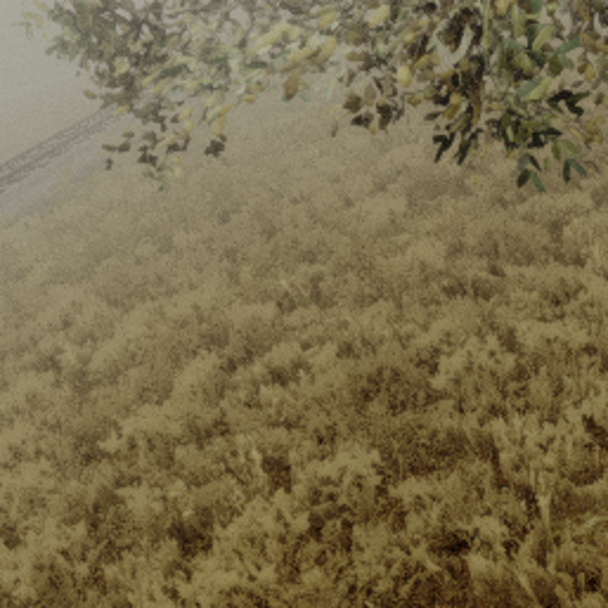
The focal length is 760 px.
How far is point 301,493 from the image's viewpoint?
19.0 ft

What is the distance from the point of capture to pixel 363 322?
749cm

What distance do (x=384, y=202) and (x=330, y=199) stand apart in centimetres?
160

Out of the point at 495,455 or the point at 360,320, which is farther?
the point at 360,320

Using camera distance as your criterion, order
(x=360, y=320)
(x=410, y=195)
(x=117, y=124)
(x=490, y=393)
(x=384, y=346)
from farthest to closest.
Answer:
(x=117, y=124) > (x=410, y=195) > (x=360, y=320) > (x=384, y=346) > (x=490, y=393)

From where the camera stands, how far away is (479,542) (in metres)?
4.64

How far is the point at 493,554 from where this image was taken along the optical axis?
4745 millimetres

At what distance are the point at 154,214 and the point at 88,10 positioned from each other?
483 centimetres

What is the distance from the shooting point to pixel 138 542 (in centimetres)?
619

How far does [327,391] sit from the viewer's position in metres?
6.67

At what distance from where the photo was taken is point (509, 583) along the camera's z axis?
446 cm

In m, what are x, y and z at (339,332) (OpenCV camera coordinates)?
(0.39, 0.24, 7.50)

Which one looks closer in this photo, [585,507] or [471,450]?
[585,507]

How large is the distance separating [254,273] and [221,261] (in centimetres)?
236

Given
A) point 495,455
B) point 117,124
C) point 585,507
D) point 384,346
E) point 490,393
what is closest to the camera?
point 585,507

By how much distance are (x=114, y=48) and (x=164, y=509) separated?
6025mm

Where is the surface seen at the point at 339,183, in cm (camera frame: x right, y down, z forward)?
(60, -193, 1180)

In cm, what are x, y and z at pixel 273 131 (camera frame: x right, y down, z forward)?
(-62, -399, 1725)

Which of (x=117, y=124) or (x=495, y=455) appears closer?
(x=495, y=455)

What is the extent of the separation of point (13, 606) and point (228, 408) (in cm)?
199

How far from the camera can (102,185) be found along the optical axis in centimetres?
1674

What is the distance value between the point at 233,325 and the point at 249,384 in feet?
4.77

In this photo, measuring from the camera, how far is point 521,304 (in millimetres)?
6854
